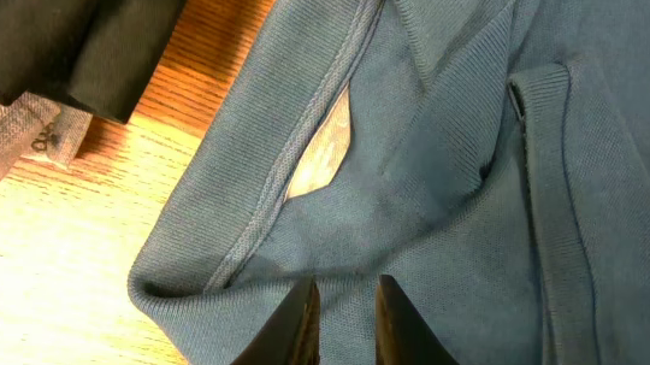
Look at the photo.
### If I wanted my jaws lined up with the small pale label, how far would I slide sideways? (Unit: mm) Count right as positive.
-10

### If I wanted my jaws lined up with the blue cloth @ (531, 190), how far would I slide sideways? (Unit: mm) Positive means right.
+71

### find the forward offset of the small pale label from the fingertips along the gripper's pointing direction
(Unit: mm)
66

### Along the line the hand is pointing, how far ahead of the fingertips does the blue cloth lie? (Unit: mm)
59

